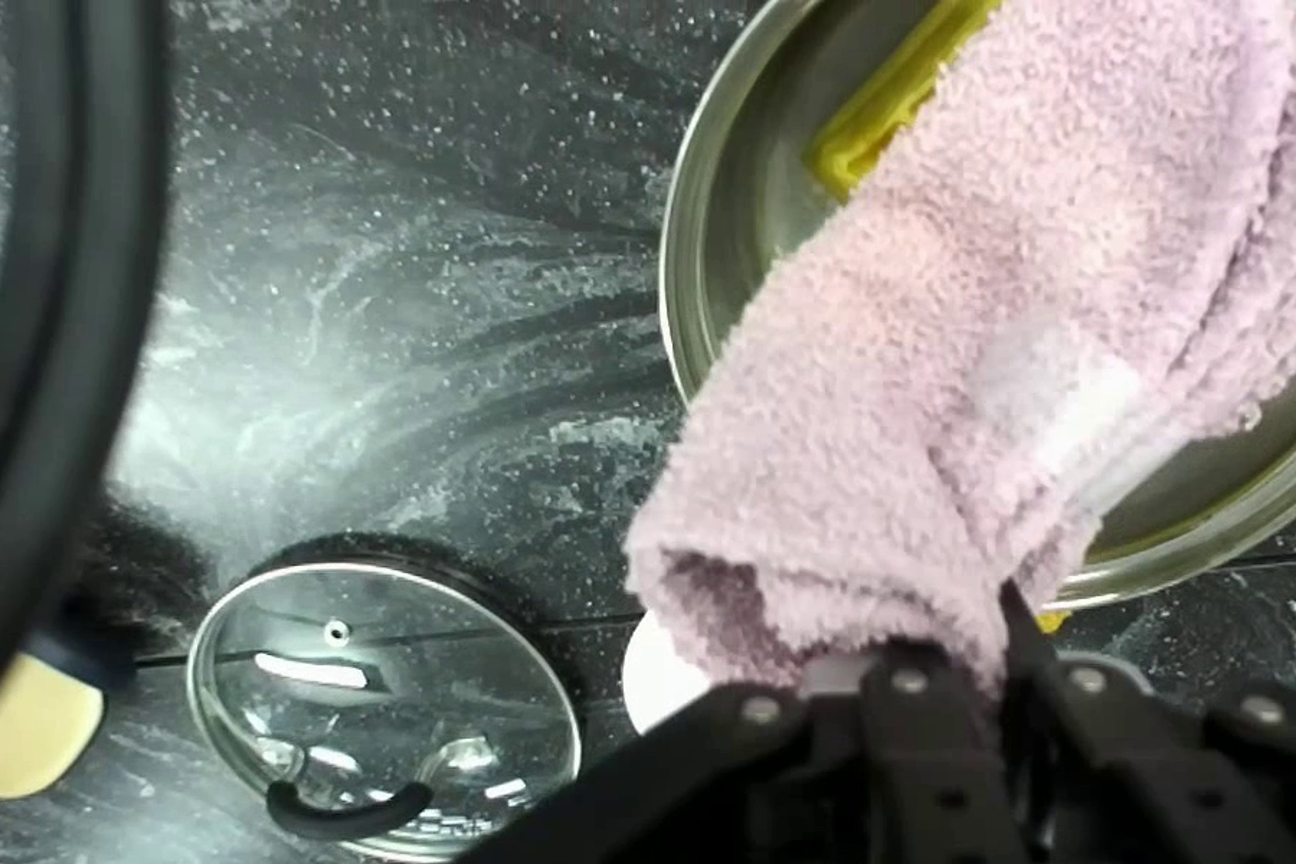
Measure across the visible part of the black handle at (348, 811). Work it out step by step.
True size ≈ 5.8 cm
Edges: (266, 810), (421, 812)
Size in pixels = √((421 − 266)² + (812 − 810)²) = 155 px
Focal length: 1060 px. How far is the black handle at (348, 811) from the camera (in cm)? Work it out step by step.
Distance = focal length × true size / size in pixels = 1060 × 5.8 / 155 = 39.7 cm
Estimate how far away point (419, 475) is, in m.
0.40
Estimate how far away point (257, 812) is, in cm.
50.7
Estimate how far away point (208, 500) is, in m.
0.41
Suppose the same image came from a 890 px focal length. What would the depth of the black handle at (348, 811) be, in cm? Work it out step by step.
Distance = focal length × true size / size in pixels = 890 × 5.8 / 155 = 33.3 cm
